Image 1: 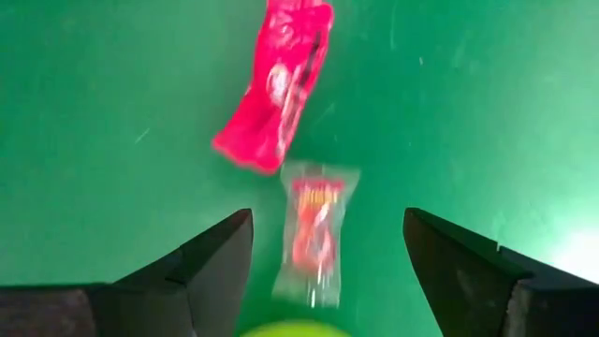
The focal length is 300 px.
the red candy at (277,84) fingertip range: 2.6 inches.
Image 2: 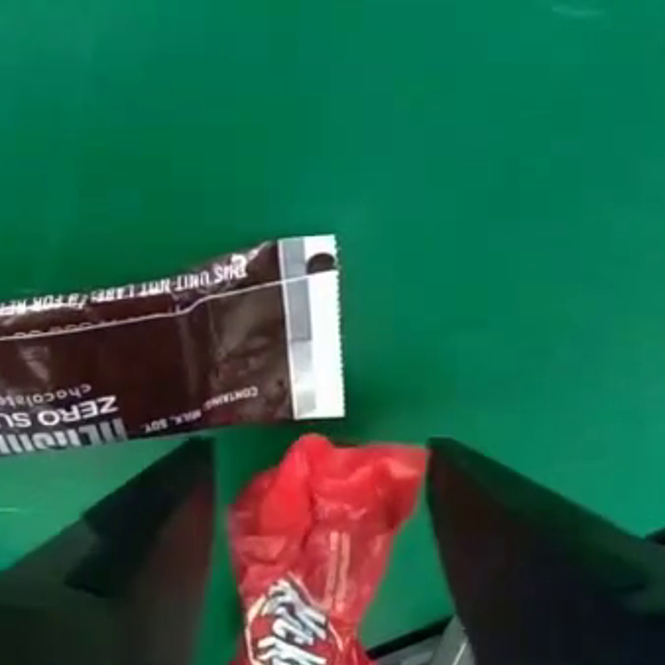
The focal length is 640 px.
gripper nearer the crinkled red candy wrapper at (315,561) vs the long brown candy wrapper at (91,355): The crinkled red candy wrapper.
